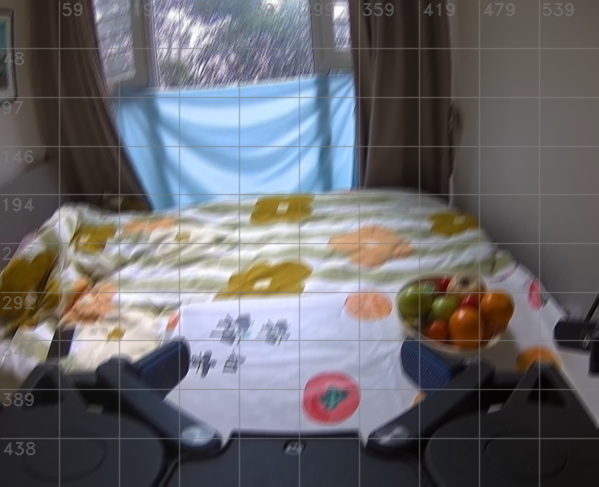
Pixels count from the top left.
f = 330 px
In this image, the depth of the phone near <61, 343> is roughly 28.6 inches.
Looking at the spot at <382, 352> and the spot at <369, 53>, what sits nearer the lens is the spot at <382, 352>.
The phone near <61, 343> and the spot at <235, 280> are 22.7 inches apart.
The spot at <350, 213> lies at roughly 52.8 inches from the camera.
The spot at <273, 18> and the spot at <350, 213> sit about 44.8 inches from each other.
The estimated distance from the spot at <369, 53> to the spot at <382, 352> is 57.5 inches.
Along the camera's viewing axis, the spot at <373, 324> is 20.5 inches out.
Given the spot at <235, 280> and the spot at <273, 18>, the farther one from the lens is the spot at <273, 18>.
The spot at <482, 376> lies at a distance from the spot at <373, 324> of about 17.8 inches.
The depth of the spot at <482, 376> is 3.2 inches.
